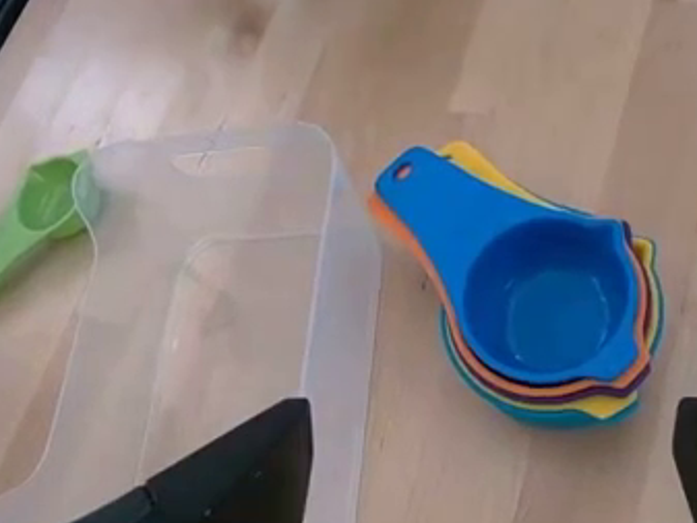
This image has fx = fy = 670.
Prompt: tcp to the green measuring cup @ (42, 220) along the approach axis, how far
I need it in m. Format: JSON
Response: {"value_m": 0.310}

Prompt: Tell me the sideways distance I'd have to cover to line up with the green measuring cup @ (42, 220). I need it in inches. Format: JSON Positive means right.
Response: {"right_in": -9.8}

